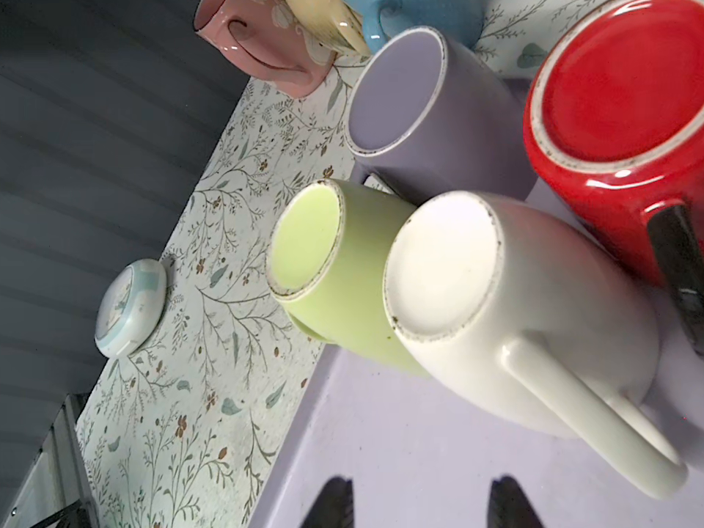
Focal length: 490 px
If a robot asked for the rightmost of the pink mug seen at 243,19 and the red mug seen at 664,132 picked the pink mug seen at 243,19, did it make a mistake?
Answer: Yes
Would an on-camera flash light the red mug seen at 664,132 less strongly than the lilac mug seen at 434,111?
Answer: No
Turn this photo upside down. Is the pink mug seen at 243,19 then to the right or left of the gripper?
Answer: Right
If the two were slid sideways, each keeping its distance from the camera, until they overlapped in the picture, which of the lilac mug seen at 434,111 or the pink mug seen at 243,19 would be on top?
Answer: The lilac mug
